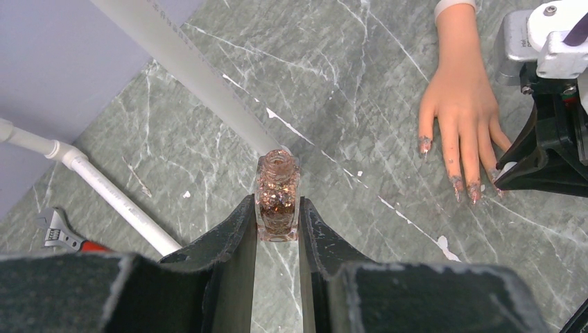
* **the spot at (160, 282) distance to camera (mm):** 47
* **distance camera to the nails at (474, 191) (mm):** 332
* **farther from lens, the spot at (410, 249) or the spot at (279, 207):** spot at (410, 249)
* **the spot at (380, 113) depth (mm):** 410
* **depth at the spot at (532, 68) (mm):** 172
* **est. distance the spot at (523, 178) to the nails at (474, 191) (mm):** 69
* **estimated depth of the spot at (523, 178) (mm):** 265
